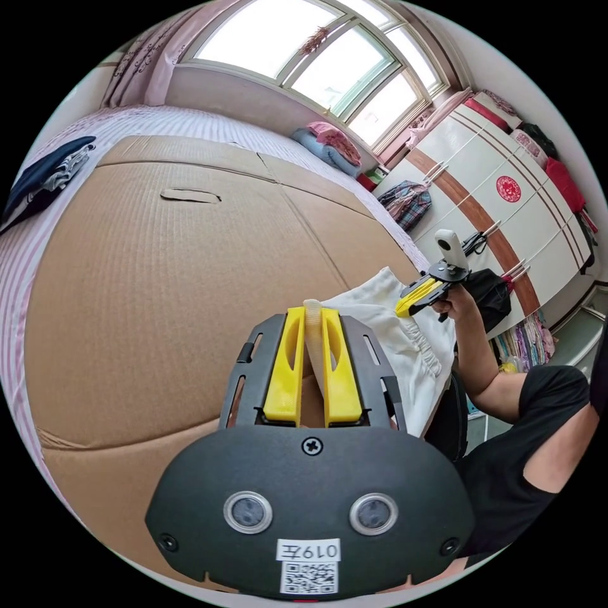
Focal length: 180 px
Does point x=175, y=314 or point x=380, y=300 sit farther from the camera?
point x=380, y=300
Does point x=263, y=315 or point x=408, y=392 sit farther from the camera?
point x=408, y=392
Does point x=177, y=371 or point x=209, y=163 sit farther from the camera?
point x=209, y=163
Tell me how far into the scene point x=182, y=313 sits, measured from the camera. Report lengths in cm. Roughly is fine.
18
